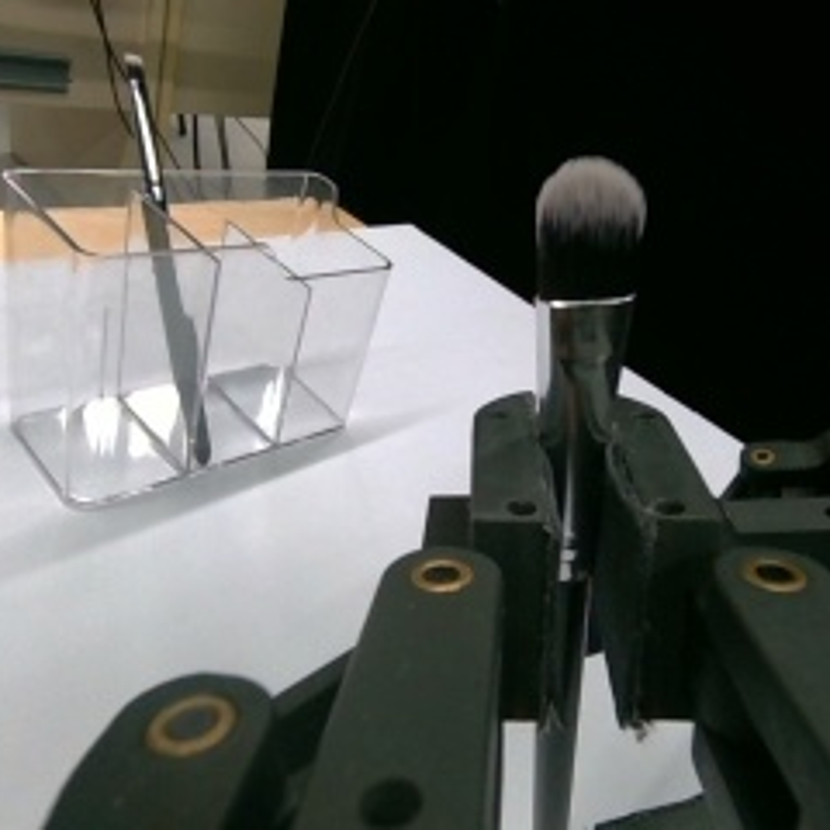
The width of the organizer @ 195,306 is 13.2 centimetres.
